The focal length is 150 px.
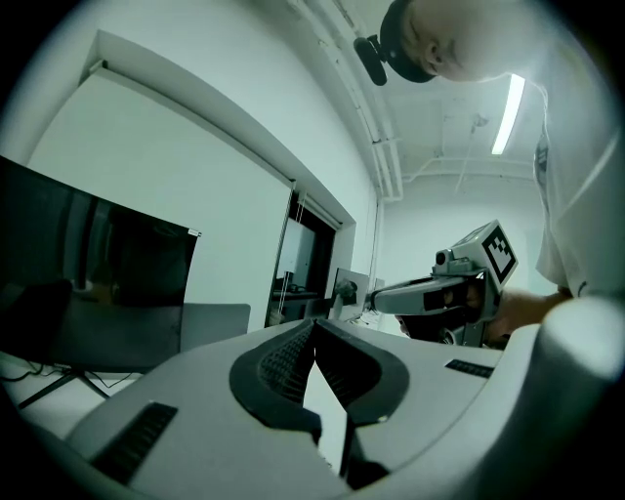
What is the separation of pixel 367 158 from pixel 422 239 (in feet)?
5.636

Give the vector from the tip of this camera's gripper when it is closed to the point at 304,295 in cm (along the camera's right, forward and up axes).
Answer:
(-9.5, 130.2, -42.2)

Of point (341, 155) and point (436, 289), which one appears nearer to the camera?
point (436, 289)

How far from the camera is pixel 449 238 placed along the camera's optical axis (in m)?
2.074

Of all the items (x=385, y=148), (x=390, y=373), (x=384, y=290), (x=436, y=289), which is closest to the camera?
(x=390, y=373)

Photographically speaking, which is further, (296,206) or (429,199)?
(429,199)

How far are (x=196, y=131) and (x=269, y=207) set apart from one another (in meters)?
0.560

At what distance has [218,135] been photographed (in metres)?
0.551

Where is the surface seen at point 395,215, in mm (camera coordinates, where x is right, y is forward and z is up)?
(1642, 2658, 638)

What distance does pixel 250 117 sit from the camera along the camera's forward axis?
20.97 inches

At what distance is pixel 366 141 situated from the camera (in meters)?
1.748

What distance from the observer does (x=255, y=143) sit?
68.6 centimetres

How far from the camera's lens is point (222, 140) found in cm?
57.2

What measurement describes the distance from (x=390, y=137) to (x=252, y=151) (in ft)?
5.629

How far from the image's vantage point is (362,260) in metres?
1.958

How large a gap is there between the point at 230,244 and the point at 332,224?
1.146 m

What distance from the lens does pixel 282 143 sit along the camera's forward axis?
70.1cm

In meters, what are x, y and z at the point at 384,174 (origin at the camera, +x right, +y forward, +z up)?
(1.164, 2.126, 1.198)

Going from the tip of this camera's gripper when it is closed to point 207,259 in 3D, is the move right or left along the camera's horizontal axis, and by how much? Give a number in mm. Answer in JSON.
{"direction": "left", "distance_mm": 491}

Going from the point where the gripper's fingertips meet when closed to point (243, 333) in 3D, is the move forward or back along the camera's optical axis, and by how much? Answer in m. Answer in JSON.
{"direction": "forward", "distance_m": 0.387}

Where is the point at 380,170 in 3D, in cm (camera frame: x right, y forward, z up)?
(108.5, 209.6, 124.5)

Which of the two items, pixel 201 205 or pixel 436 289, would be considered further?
pixel 201 205

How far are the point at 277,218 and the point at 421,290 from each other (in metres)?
0.897

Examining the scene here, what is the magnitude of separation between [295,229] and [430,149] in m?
2.971

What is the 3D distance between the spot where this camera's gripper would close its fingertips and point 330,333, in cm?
2.2

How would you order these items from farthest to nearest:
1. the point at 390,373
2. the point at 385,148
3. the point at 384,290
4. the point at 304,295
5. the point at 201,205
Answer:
1. the point at 385,148
2. the point at 304,295
3. the point at 201,205
4. the point at 384,290
5. the point at 390,373

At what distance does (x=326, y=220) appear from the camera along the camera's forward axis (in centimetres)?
150.9
